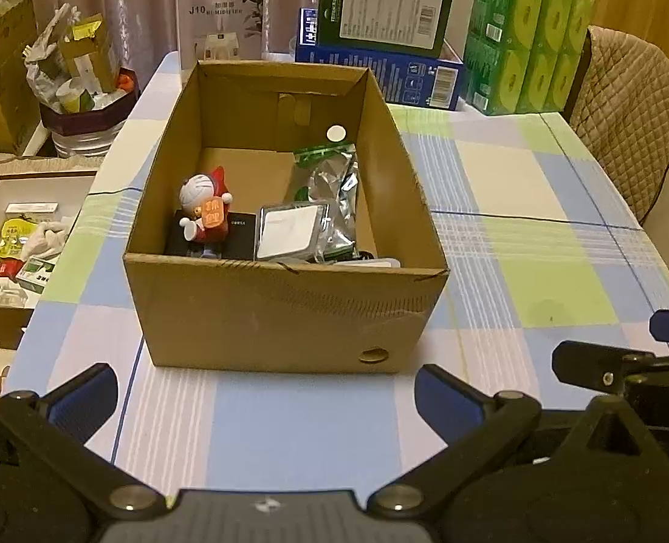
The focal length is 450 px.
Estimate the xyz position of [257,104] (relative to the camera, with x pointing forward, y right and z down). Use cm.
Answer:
(54.0, -9.4, -21.1)

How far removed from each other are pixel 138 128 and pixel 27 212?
41.3 cm

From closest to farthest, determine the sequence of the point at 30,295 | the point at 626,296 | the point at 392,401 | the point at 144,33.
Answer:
the point at 392,401 → the point at 626,296 → the point at 30,295 → the point at 144,33

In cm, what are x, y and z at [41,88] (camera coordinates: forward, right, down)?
(96.6, -77.8, -50.3)

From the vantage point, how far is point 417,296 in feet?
1.010

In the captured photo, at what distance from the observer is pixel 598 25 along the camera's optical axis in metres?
0.779

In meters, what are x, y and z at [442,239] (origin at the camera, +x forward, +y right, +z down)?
(0.523, 0.128, -0.036)

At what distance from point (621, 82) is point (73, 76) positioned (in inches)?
55.08

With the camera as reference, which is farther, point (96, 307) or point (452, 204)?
point (452, 204)

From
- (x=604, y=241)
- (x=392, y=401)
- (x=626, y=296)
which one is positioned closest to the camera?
(x=392, y=401)

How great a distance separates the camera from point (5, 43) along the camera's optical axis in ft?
2.865

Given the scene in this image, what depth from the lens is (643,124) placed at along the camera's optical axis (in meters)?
0.900

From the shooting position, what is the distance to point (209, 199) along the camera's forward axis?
0.381 metres

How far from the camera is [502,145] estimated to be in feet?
2.289

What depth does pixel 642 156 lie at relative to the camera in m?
0.958

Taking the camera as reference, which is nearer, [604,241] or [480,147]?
[604,241]

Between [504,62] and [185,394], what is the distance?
0.711 meters

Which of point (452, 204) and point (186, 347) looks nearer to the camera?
point (186, 347)

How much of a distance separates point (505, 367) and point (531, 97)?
0.600 meters

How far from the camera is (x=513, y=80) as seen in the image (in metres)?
0.726

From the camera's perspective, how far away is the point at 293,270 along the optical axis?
28.1 cm

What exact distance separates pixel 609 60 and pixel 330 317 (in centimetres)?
93.3

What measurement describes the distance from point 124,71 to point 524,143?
1.157 m
